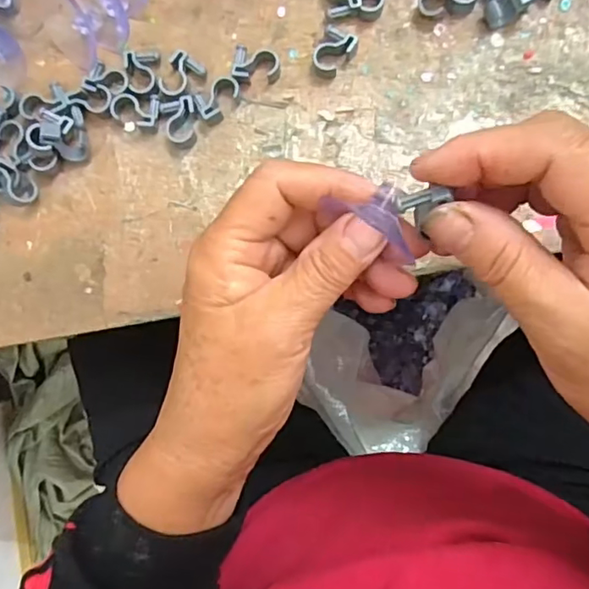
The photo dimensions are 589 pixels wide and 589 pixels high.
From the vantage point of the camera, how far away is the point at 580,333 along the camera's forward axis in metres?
0.165

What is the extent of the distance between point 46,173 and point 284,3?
161 millimetres

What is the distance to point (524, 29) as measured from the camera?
0.957ft

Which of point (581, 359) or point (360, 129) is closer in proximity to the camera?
point (581, 359)

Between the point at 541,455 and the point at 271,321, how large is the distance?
11.45 inches

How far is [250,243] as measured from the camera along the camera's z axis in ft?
0.662

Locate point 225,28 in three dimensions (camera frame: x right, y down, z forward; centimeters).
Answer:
(-3.8, -14.7, 30.4)

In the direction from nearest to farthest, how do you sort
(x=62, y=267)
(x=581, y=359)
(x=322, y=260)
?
(x=581, y=359) → (x=322, y=260) → (x=62, y=267)

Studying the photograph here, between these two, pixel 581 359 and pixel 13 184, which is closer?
pixel 581 359

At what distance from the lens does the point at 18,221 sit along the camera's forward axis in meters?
0.304

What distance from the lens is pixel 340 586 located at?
280mm

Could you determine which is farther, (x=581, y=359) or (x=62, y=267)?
(x=62, y=267)

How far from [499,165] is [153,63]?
217mm

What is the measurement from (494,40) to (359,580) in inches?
11.44

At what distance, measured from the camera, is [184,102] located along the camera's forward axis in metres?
0.292

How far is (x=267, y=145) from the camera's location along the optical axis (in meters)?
0.297

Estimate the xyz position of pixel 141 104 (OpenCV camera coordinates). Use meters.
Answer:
(-0.082, -0.102, 0.297)

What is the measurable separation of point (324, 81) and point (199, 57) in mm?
70

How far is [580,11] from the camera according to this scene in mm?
290

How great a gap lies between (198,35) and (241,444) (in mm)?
225

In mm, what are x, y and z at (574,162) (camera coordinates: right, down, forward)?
(78, -37, 153)

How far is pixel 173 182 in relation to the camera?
301 millimetres

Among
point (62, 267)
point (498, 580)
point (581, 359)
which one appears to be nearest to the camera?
point (581, 359)
